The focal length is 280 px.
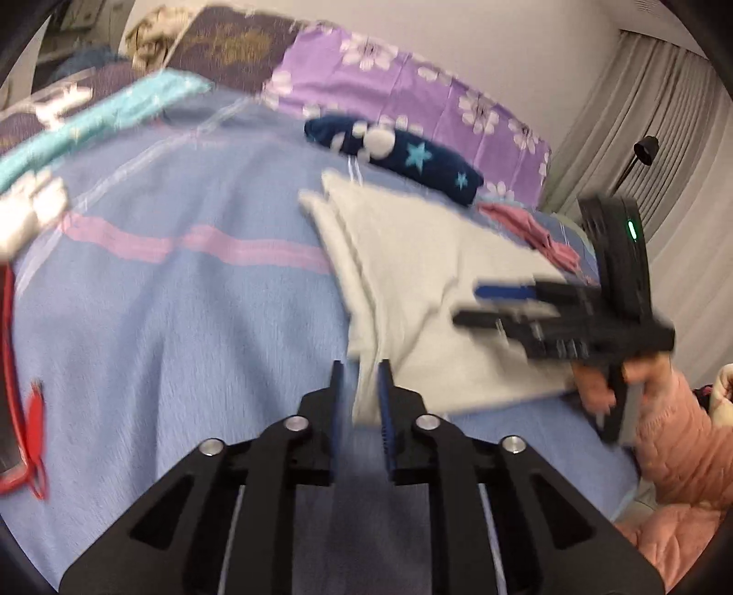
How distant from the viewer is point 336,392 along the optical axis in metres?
0.098

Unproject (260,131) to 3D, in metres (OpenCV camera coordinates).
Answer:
(-0.213, -0.343, 0.482)

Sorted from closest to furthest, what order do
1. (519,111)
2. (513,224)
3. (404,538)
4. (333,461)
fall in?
(333,461) → (404,538) → (513,224) → (519,111)

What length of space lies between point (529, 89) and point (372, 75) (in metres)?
0.977

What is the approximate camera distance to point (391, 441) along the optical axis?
0.077 meters

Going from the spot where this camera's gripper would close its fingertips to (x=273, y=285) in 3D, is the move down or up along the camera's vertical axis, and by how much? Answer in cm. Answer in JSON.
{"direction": "up", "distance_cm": 4.3}

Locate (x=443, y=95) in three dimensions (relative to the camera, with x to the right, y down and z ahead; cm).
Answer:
(36.2, -91.7, 100.1)

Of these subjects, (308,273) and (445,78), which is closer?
(308,273)

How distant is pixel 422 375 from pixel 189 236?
188 mm

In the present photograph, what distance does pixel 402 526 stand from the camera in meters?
0.095

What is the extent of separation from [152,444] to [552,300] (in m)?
0.286

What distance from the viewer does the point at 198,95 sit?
1.393 feet

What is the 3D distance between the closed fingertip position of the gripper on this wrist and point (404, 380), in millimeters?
36

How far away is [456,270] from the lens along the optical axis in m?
0.263

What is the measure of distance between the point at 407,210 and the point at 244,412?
284 mm

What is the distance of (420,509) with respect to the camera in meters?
0.103

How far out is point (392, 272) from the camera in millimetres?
219

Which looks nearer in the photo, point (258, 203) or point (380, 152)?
point (258, 203)

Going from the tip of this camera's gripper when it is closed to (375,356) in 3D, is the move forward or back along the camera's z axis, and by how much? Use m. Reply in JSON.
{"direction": "forward", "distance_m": 0.021}

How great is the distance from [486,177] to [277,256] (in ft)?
4.286

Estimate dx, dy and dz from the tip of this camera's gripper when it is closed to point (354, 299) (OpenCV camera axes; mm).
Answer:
(-5, -34, 42)

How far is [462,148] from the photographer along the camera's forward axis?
110.8 centimetres

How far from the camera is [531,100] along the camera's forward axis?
3.676ft

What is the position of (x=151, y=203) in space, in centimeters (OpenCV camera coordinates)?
(-20.0, -8.9, 20.1)

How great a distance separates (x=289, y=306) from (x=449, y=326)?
116 millimetres

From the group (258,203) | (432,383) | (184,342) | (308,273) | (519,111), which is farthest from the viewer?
(519,111)

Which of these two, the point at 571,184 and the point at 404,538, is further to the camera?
the point at 571,184
